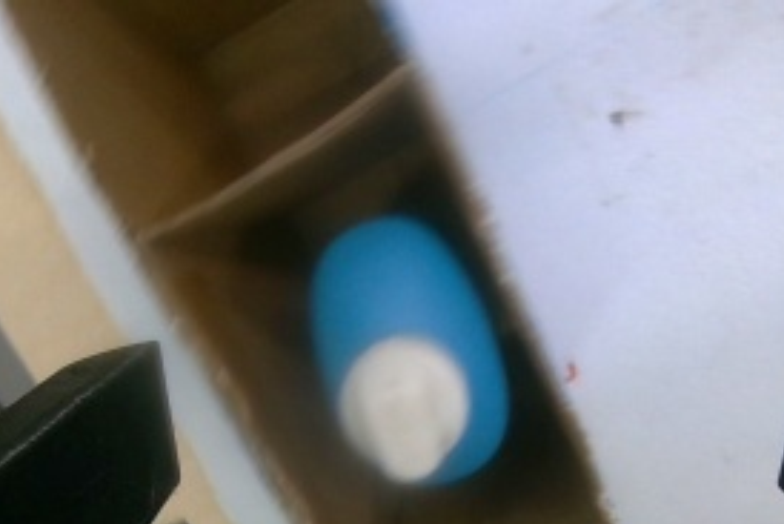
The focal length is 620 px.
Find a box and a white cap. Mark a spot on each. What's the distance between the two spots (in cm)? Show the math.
Box: at (253, 124), depth ≈ 32.7 cm
White cap: at (404, 393), depth ≈ 15.4 cm
Difference across the image ≈ 15.3 cm
Depth difference = 32.7 - 15.4 = 17.3 cm
Straight-line distance = √(difference across the image² + depth difference²) = √(15.3² + 17.3²) = 23.1 cm
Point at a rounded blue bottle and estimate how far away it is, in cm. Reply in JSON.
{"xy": [433, 439], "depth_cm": 15.5}
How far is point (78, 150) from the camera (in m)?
0.179
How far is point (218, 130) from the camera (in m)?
0.304
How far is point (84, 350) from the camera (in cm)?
39.6
